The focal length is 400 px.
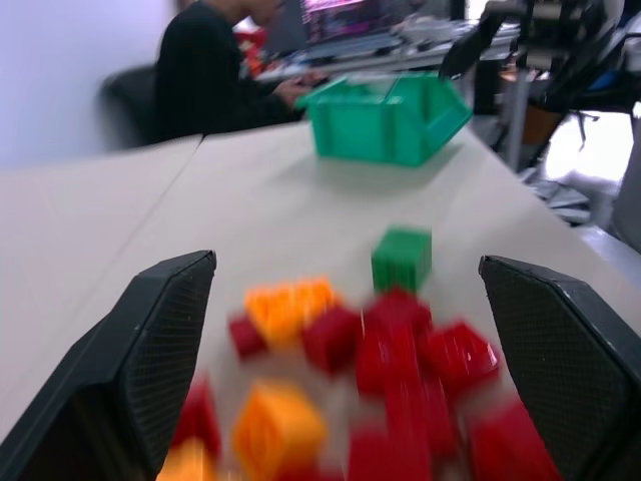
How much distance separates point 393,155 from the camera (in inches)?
17.67

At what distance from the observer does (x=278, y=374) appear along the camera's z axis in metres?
0.222

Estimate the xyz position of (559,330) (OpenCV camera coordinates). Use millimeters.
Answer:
(43, 16, 71)

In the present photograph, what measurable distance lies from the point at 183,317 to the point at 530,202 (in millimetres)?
345

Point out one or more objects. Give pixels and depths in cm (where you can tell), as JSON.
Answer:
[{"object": "teal bin", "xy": [389, 117], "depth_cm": 42.0}, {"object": "seated person", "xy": [204, 75]}, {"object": "green block", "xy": [401, 260], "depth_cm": 24.4}]

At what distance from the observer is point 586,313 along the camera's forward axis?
67 millimetres

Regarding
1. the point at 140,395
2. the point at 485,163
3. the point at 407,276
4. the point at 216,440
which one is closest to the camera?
the point at 140,395

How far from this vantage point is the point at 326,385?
0.689 feet

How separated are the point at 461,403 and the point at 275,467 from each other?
0.089m

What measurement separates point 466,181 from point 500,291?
338 mm

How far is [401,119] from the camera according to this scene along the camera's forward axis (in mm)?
414

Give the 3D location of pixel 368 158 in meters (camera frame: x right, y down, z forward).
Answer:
(0.057, -0.099, 0.469)

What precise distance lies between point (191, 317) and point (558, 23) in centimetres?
33.6

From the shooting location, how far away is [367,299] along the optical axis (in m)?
0.266

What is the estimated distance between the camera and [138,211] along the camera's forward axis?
0.464 m

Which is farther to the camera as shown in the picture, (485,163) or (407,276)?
(485,163)

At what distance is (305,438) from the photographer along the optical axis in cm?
15.8

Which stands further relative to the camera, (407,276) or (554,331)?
(407,276)
